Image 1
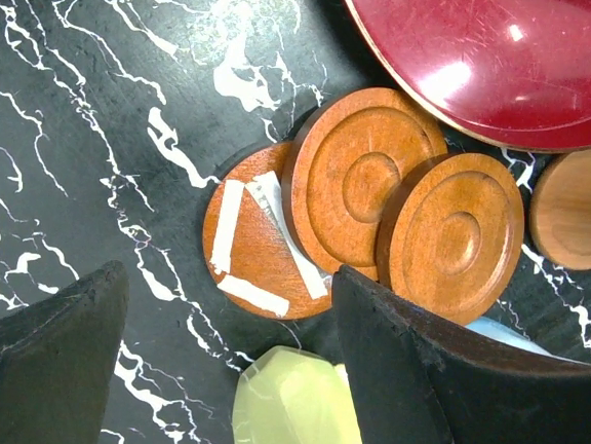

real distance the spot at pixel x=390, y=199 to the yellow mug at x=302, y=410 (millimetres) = 126
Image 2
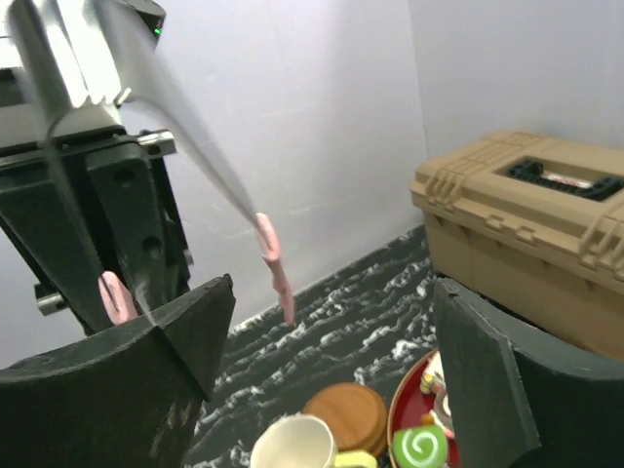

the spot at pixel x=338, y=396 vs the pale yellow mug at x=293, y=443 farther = spot at pixel x=338, y=396
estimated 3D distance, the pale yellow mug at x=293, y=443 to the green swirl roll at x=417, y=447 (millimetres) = 136
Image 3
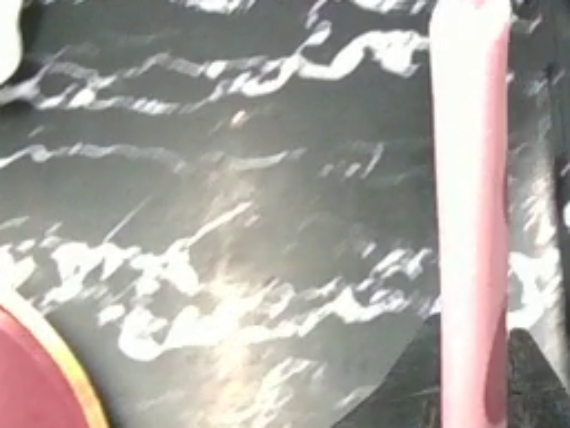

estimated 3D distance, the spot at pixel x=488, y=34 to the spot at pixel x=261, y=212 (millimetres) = 432
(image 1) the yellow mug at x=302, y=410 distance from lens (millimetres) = 218
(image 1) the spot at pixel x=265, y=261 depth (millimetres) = 265
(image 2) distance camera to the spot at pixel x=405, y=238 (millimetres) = 904
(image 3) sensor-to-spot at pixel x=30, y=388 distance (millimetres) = 486
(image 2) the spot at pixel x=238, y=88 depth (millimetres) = 716
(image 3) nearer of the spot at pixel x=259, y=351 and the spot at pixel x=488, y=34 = spot at pixel x=488, y=34
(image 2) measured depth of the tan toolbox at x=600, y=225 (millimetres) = 427
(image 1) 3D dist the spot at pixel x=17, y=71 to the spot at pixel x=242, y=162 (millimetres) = 128
